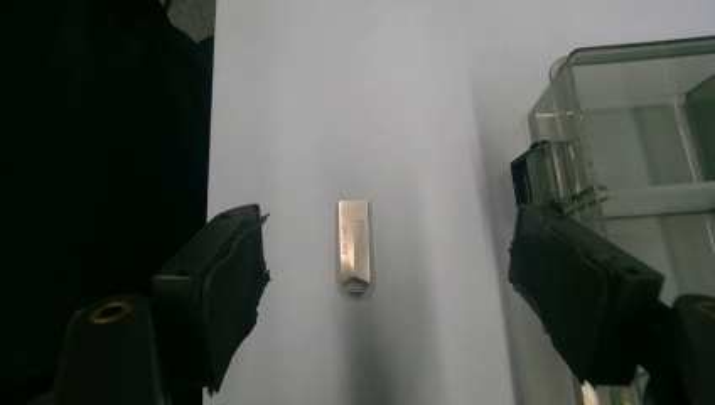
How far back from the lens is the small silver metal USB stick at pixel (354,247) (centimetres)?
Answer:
15.0 centimetres.
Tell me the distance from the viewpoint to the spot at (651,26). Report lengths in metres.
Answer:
0.163 metres.
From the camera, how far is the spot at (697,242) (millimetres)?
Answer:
141 millimetres.
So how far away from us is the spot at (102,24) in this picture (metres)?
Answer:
0.196 metres.
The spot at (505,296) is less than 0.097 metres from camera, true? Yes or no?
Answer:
No.
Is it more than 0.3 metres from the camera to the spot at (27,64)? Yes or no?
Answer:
No.
